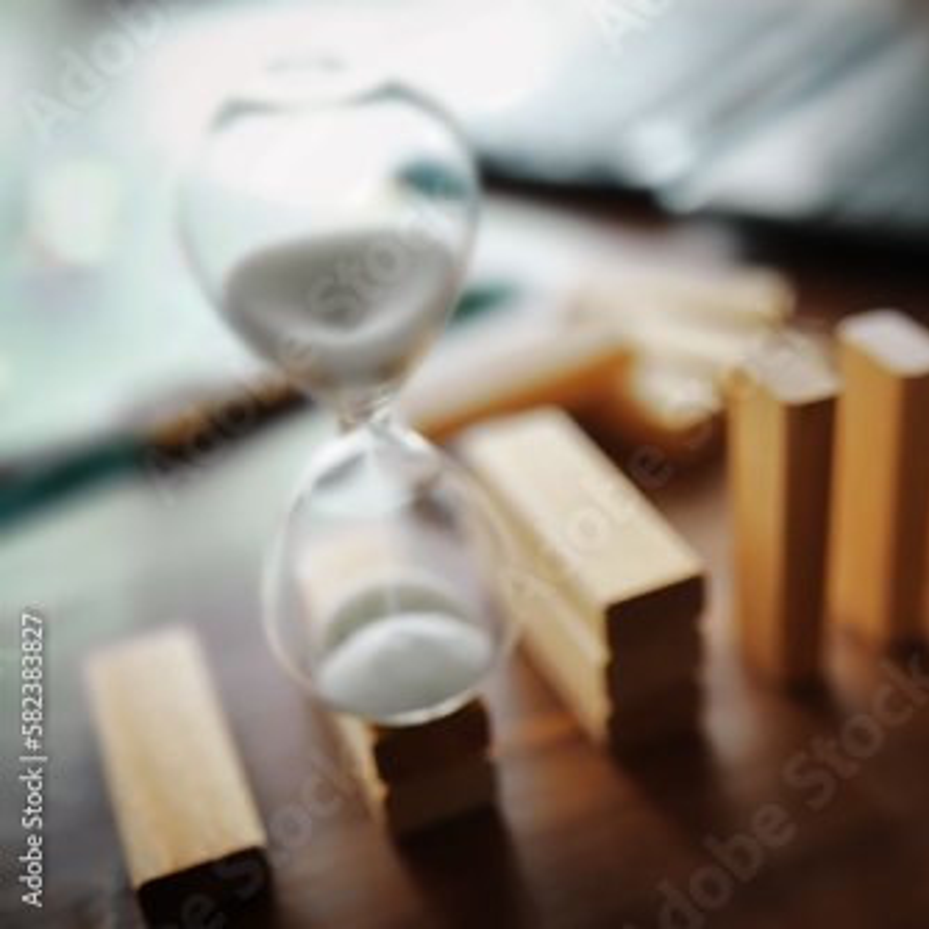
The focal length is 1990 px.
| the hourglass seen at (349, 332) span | 0.11 m. |
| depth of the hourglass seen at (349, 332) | 0.31 m. |
